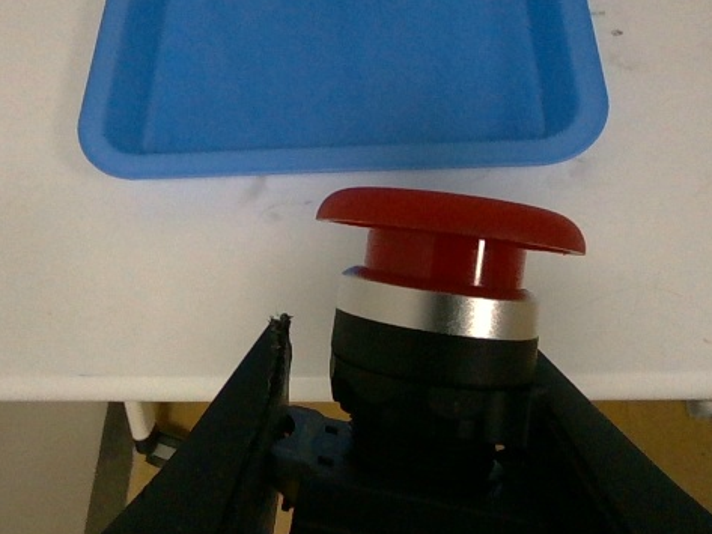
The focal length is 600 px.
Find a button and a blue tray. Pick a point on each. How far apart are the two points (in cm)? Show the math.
Button: pixel (447, 274), depth ≈ 8.0 cm
Blue tray: pixel (336, 146), depth ≈ 29.4 cm
Difference across the image ≈ 3.8 cm
Depth difference = 29.4 − 8.0 = 21.4 cm
Total distance = √(difference across the image² + depth difference²) = √(3.8² + 21.4²) = 21.7 cm
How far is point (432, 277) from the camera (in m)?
0.080
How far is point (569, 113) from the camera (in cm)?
29.1
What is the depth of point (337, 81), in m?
0.341
